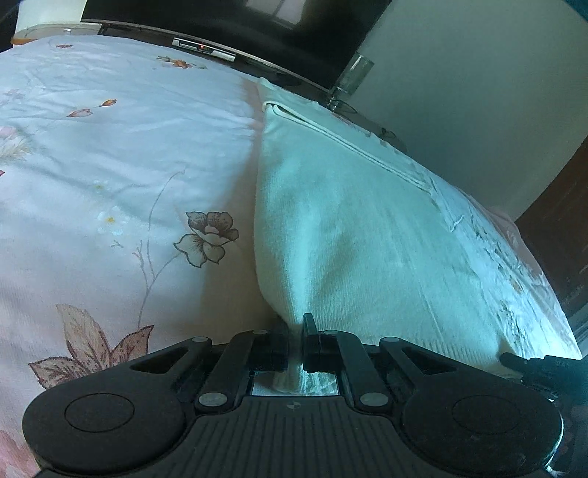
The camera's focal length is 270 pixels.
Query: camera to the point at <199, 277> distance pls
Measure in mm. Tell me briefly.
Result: The point at <199, 277> has a depth from the camera of 150 mm.
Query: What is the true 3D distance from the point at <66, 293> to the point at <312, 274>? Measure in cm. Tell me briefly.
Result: Measured in 3D, the distance from the point at <66, 293> to the point at <312, 274> is 15.0 cm.
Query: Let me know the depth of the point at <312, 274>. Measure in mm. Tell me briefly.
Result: Seen from the camera, the point at <312, 274> lies at a depth of 186 mm.
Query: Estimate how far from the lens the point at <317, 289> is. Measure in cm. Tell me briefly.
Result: The estimated depth of the point at <317, 289> from the camera is 18.0 cm.
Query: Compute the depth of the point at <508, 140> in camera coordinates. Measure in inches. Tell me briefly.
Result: The z-distance from the camera to the point at <508, 140> is 47.3 in.
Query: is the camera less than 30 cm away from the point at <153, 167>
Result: yes
